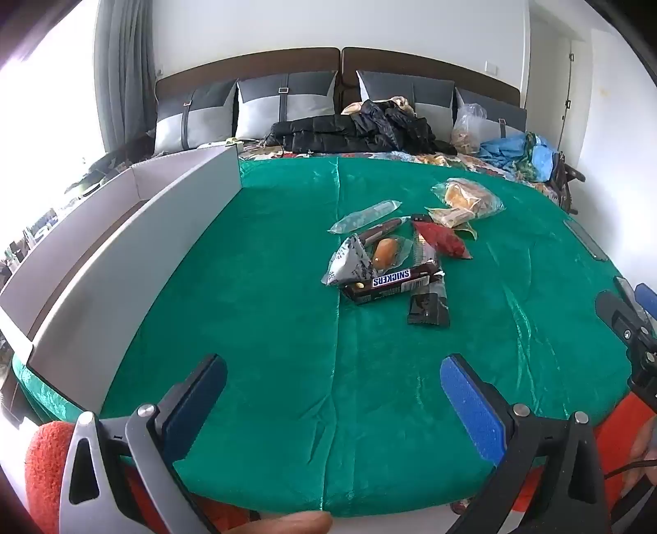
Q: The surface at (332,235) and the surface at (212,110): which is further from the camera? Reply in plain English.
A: The surface at (212,110) is more distant.
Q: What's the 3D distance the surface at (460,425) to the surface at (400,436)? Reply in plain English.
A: Around 5.3 cm, point to point.
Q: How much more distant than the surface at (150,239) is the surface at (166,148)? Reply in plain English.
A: About 89.7 cm.
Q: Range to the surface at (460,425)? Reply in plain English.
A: The surface at (460,425) sits about 16.6 cm away.
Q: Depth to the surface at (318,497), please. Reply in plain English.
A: Approximately 13.1 cm.
